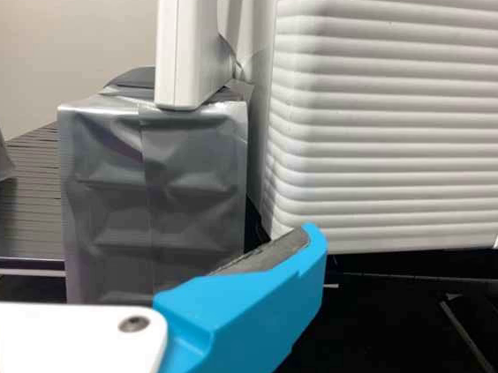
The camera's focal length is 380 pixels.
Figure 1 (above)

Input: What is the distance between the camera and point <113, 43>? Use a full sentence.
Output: In camera coordinates, point <113, 43> has a depth of 0.867 meters.
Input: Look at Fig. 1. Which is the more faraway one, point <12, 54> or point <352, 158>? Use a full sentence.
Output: Of the pair point <12, 54> and point <352, 158>, the one farther out is point <12, 54>.
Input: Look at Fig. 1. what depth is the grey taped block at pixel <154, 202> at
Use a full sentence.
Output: Relative to the camera, the grey taped block at pixel <154, 202> sits at a depth of 0.210 meters.
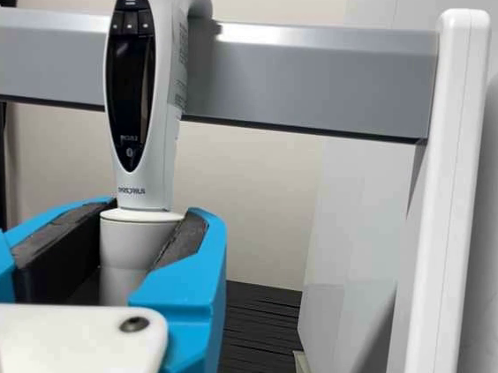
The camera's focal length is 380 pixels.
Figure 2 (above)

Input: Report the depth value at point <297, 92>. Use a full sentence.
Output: The camera sees point <297, 92> at a depth of 0.182 meters.
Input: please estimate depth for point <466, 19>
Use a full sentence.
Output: The distance from the camera to point <466, 19> is 0.166 meters.
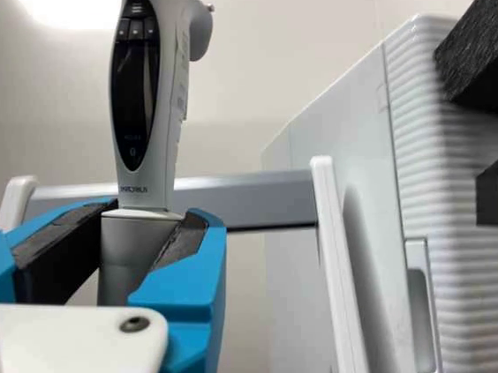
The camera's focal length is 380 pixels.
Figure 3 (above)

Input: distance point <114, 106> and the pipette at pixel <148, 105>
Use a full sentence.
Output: The distance of point <114, 106> from the pipette at pixel <148, 105> is about 0.011 meters.
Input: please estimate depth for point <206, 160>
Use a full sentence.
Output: Seen from the camera, point <206, 160> lies at a depth of 1.040 meters.
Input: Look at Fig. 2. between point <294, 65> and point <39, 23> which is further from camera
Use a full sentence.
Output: Of the two, point <294, 65> and point <39, 23>, the farther is point <39, 23>.
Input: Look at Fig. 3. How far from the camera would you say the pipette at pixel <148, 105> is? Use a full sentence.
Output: In camera coordinates, the pipette at pixel <148, 105> has a depth of 0.122 meters.
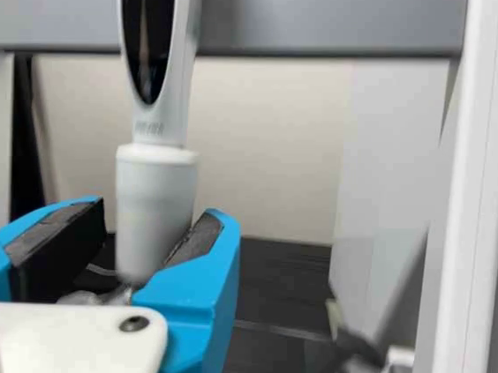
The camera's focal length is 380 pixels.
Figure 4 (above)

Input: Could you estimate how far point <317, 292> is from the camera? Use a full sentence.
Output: The camera is separated from point <317, 292> by 0.563 meters.
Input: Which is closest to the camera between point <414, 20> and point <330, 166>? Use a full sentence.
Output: Of the two, point <414, 20> and point <330, 166>, the one nearest the camera is point <414, 20>.
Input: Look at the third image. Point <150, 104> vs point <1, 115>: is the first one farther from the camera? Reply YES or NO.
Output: NO
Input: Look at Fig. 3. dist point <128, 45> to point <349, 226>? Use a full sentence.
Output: Point <128, 45> and point <349, 226> are 0.274 meters apart.
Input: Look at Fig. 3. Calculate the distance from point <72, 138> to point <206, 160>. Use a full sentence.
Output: Between point <72, 138> and point <206, 160>, the distance is 0.355 meters.
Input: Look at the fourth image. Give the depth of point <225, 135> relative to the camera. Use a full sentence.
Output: Point <225, 135> appears at a camera distance of 0.888 meters.
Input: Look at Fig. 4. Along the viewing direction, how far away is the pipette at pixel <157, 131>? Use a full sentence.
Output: The pipette at pixel <157, 131> is at a depth of 0.162 meters.
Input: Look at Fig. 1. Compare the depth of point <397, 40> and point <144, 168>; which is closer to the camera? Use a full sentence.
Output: Comparing point <397, 40> and point <144, 168>, the smaller distance from the camera belongs to point <397, 40>.
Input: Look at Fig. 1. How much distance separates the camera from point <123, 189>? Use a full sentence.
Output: Point <123, 189> appears at a camera distance of 0.209 meters.
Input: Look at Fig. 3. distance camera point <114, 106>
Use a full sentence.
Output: From the lens, point <114, 106> is about 0.123 meters away.
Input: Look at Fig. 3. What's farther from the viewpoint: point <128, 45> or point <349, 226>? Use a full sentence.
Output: Depth comparison of point <128, 45> and point <349, 226>: the farther is point <349, 226>.
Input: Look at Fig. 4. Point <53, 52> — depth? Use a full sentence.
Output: Along the camera's viewing axis, point <53, 52> is 0.214 meters out.
